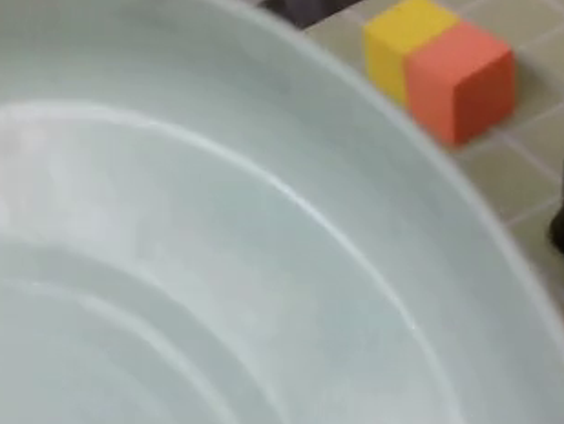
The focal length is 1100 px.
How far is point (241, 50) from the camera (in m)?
0.139
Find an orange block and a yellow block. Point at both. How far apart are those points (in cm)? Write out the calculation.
Orange block: pixel (460, 77), depth ≈ 50.7 cm
Yellow block: pixel (417, 19), depth ≈ 53.0 cm
Offset in the image plane ≈ 3.7 cm
Depth offset = 53.0 − 50.7 = 2.3 cm
Straight-line distance = √(offset in the image plane² + depth offset²) = √(3.7² + 2.3²) = 4.4 cm
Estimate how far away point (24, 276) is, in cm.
16.5
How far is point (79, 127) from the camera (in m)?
0.161
